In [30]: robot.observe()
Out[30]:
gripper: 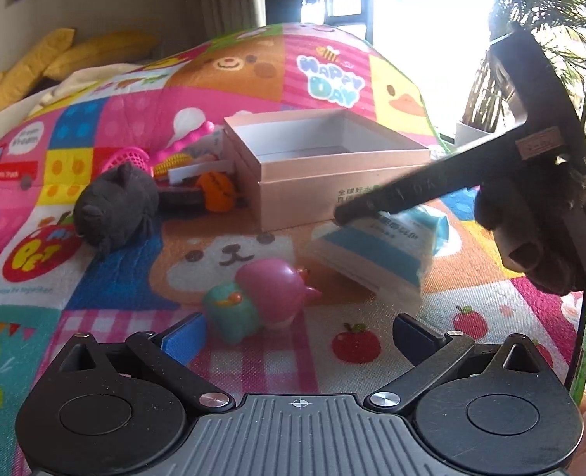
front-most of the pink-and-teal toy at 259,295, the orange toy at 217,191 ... The pink-and-teal toy
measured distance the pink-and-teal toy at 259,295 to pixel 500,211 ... 14.7 cm
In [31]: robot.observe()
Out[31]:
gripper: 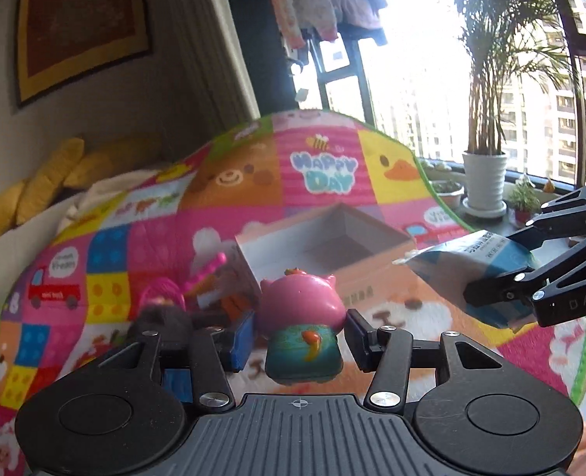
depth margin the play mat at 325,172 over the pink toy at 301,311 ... 43.7 cm
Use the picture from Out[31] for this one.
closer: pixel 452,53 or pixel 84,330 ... Pixel 84,330
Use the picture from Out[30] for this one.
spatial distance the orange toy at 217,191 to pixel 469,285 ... 25.4 cm
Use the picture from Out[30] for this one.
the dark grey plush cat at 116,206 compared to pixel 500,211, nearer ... Pixel 500,211
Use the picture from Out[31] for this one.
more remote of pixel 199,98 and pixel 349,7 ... Pixel 349,7
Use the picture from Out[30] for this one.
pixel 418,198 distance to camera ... 13.9 cm
